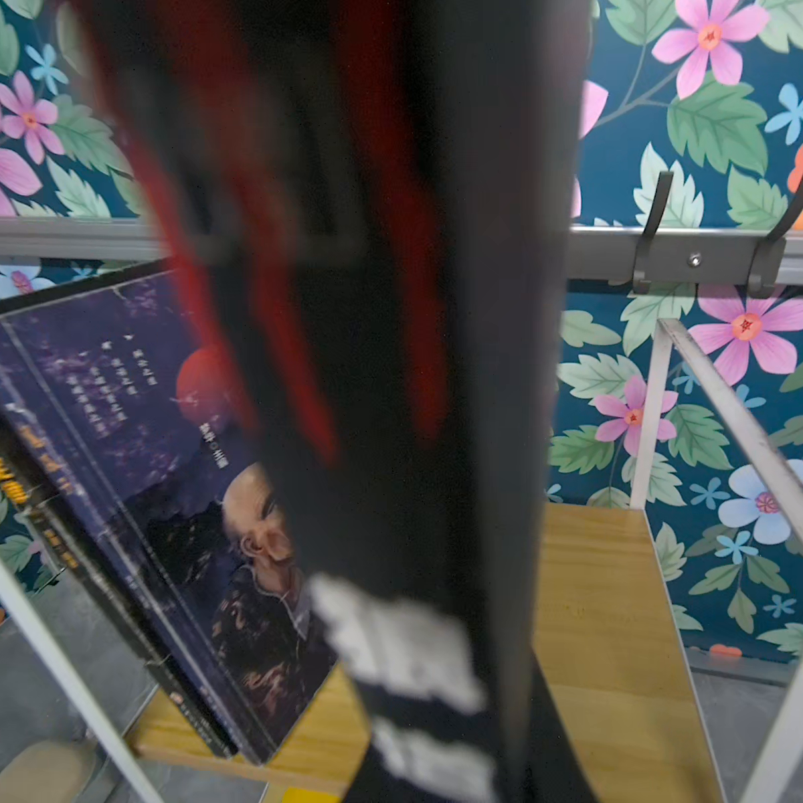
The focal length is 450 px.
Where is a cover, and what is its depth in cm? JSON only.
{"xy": [89, 366], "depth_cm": 17.1}
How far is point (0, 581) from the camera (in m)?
0.170
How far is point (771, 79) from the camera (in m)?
0.291
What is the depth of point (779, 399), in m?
0.382
